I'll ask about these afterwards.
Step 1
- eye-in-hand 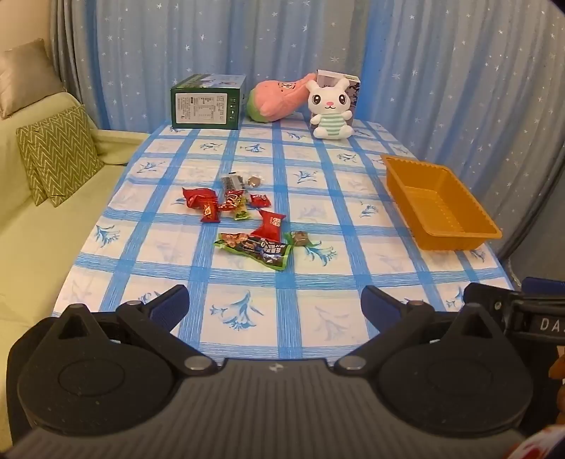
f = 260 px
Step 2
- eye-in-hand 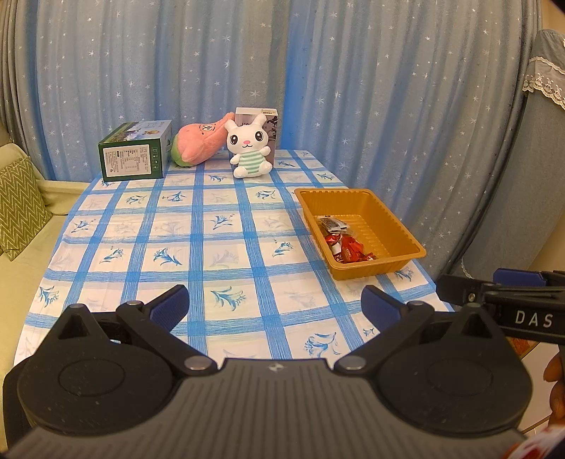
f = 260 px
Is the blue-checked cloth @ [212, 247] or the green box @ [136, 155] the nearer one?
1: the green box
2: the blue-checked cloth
2

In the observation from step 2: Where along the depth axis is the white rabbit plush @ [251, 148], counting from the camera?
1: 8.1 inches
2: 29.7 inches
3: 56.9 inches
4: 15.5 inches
2

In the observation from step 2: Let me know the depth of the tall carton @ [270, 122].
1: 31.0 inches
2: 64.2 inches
1

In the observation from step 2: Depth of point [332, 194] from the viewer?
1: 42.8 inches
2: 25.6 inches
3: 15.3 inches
2

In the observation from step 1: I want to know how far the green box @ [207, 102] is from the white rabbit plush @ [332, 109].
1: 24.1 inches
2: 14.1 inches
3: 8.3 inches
2

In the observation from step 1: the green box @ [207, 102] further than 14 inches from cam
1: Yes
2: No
1

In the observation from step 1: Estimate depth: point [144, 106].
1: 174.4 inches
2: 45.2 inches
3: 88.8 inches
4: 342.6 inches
2

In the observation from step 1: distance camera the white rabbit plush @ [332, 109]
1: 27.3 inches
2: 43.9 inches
1

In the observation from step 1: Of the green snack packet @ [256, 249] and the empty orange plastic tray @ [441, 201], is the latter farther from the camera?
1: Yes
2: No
1

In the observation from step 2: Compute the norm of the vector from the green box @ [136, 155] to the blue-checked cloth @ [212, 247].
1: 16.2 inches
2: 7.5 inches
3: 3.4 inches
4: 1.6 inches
1

